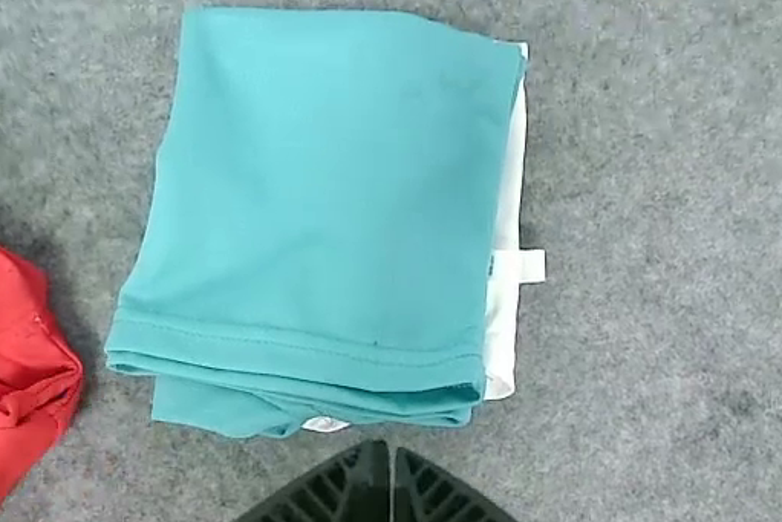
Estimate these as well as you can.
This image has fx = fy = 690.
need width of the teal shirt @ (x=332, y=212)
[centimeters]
approximately 15.9 cm
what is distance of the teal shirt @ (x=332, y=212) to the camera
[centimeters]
approximately 27.5 cm
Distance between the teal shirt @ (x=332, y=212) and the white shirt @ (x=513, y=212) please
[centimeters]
approximately 7.6 cm
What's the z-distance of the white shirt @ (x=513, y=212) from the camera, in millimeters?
approximately 293 mm
